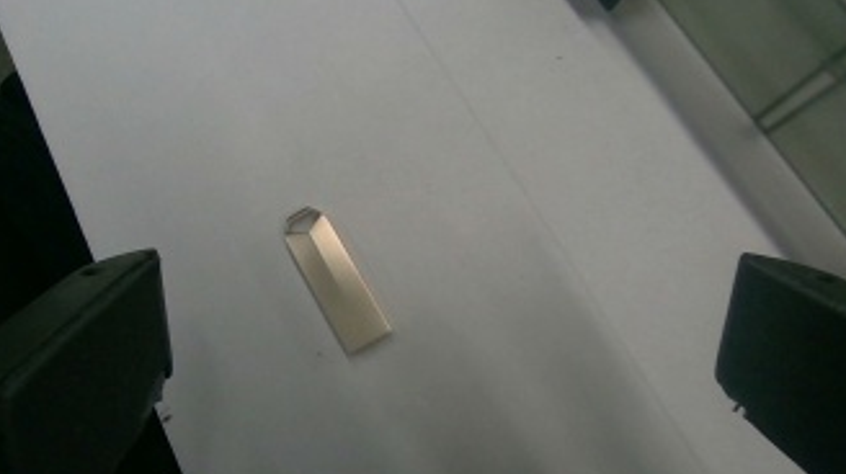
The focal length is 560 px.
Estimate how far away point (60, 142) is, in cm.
16.0
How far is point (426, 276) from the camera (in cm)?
14.2
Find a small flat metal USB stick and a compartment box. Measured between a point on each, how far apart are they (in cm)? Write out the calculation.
Small flat metal USB stick: pixel (341, 284), depth ≈ 14.3 cm
Compartment box: pixel (800, 50), depth ≈ 11.2 cm
Offset in the image plane ≈ 10.7 cm
Depth offset = 14.3 - 11.2 = 3.1 cm
Distance = sqrt(offset in the image plane^2 + depth offset^2) = sqrt(10.7^2 + 3.1^2) = 11.1 cm
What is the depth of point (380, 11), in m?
0.158
